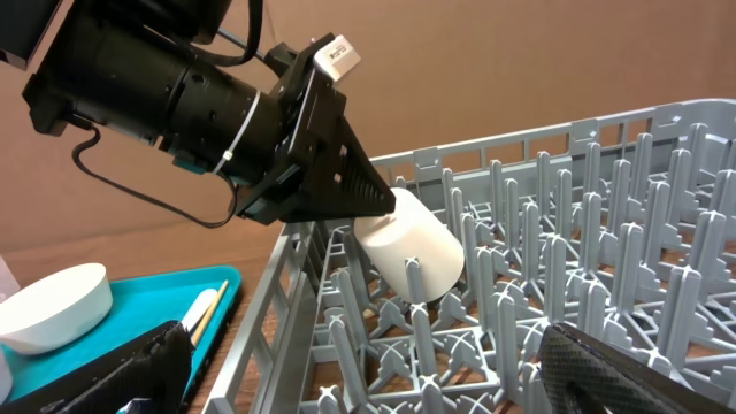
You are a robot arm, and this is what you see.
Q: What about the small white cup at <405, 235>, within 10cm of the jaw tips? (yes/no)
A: no
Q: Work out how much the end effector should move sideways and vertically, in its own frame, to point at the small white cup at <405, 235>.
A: right by 3.0cm / down by 6.9cm
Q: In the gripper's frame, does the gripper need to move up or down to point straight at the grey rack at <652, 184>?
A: down
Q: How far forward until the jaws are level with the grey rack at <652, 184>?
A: approximately 21.6cm
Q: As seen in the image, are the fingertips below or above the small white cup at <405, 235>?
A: below
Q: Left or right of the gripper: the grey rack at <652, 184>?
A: right
